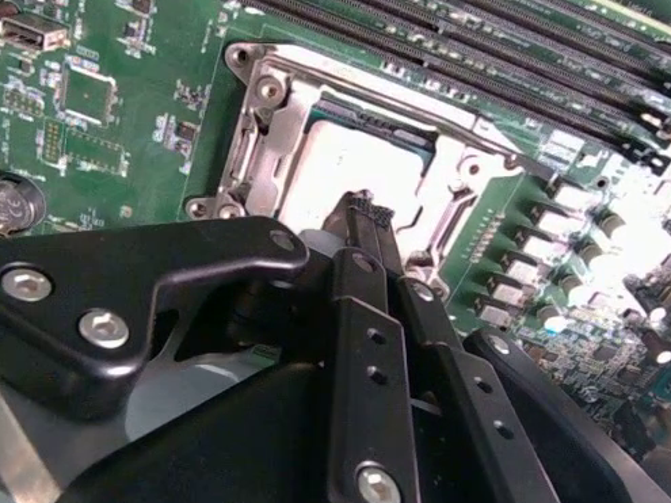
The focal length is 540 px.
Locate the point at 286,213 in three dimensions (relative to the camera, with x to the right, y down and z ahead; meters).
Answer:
(-0.017, -0.013, 0.184)

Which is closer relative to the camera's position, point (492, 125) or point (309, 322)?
point (309, 322)

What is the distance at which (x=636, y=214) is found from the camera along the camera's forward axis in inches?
7.42

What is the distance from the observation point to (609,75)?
0.537 ft

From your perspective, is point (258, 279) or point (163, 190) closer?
point (258, 279)

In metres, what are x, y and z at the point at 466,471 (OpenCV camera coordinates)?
(0.019, 0.033, 0.079)

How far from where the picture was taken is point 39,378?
0.214ft

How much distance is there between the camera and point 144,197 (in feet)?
0.632

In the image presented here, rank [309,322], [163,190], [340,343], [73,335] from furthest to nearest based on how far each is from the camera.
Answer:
[163,190], [309,322], [340,343], [73,335]

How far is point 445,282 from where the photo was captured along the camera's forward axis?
0.205m

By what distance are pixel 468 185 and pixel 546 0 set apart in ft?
0.190

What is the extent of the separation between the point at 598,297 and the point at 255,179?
135mm

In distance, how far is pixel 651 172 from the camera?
0.537 feet

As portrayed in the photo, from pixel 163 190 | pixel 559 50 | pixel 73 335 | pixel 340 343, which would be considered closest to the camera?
pixel 73 335

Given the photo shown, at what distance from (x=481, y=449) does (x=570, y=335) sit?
0.154m

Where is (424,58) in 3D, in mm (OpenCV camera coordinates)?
(27, -58, 162)

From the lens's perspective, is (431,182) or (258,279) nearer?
(258,279)

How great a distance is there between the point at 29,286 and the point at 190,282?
26 mm

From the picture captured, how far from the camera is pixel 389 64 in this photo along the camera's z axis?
16.5 centimetres

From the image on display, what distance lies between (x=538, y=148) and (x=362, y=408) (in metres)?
0.133

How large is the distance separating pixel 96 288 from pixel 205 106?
11.3 centimetres

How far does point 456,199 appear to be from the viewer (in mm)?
183

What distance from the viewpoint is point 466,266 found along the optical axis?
0.659 feet
